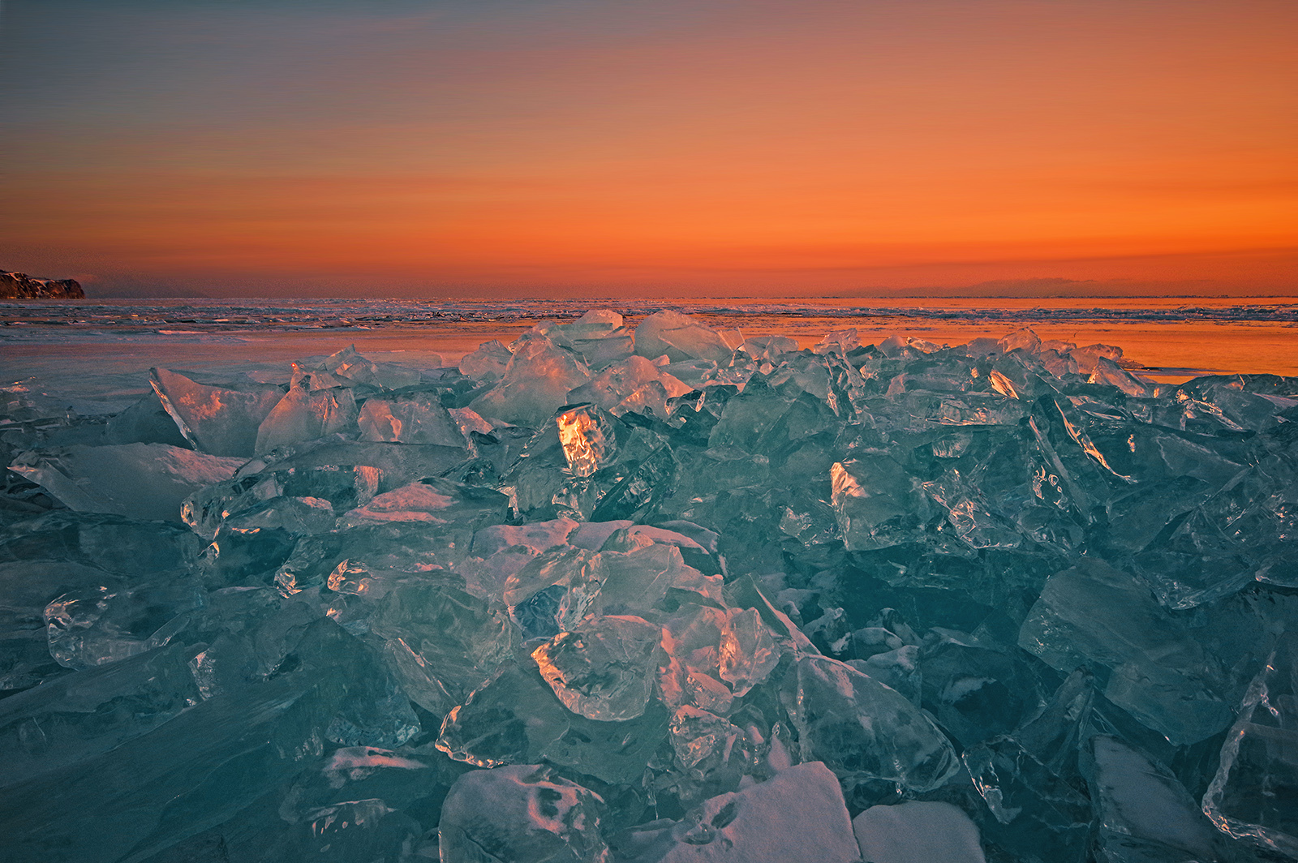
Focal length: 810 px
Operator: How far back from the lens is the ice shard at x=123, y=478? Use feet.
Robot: 7.7 ft
